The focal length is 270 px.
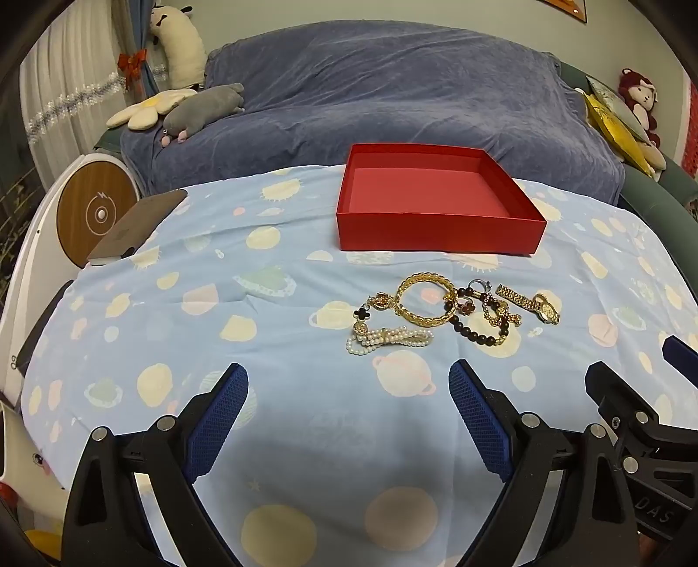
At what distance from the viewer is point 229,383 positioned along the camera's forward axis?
0.09 m

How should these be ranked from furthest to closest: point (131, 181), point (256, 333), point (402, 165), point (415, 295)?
point (131, 181), point (402, 165), point (415, 295), point (256, 333)

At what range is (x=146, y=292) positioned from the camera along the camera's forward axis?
0.894 ft

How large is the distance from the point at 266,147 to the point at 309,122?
0.17 meters

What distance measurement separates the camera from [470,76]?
0.86 m

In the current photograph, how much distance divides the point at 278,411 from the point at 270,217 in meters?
0.26

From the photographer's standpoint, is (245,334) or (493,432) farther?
(245,334)

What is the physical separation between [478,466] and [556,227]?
363 mm

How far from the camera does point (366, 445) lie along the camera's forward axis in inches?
6.34

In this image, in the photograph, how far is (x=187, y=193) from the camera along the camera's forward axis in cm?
44.9

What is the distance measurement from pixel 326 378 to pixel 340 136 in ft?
2.66

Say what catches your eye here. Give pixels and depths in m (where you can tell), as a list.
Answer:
- pearl bracelet [388, 339]
- dark bead bracelet [479, 337]
- blue-grey cover [393, 87]: 0.917 m
- gold watch [535, 304]: 0.228 m
- gold bangle [425, 301]
- open red box [441, 238]: 0.272 m

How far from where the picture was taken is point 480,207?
1.133 ft

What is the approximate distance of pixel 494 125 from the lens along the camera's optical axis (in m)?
0.74

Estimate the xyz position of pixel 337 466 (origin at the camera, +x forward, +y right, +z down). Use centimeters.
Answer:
(15.2, -0.8, 11.4)

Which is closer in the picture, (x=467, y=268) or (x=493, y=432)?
(x=493, y=432)

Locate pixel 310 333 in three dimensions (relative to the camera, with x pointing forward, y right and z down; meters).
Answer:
(0.225, -0.034, 0.034)

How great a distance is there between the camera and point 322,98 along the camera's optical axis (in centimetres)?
96.2
